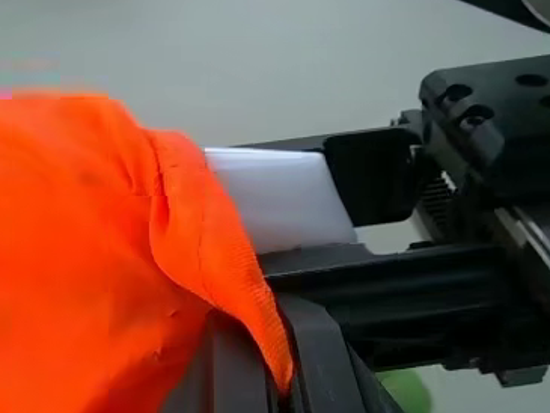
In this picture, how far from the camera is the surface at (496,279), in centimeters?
11.5 cm
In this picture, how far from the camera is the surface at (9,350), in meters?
0.100 m
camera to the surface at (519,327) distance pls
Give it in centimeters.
11.0 cm
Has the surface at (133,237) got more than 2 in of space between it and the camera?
Yep
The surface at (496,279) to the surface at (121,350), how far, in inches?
2.7 in
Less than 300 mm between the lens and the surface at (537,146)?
Yep
